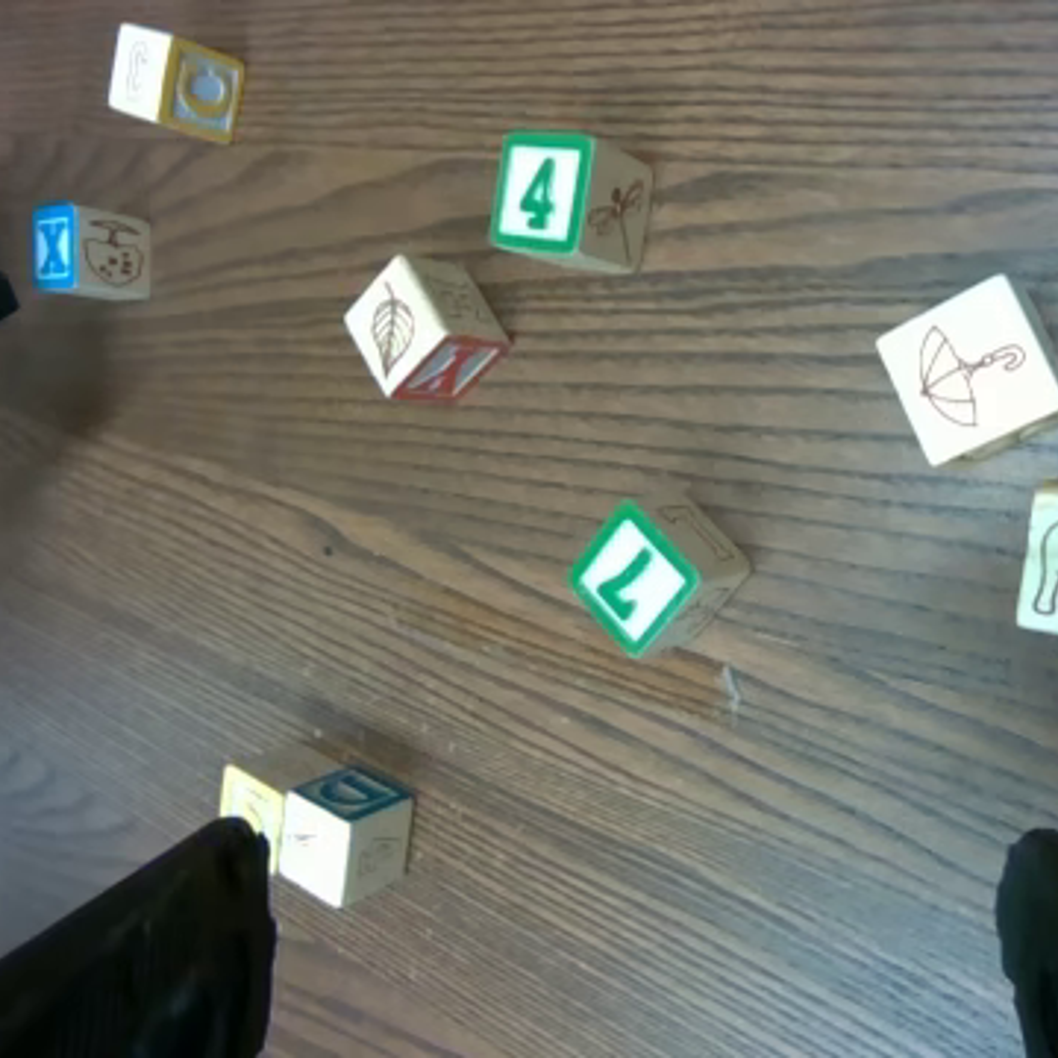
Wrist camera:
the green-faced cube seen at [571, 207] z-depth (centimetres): 24.0
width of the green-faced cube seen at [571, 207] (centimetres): 4.0
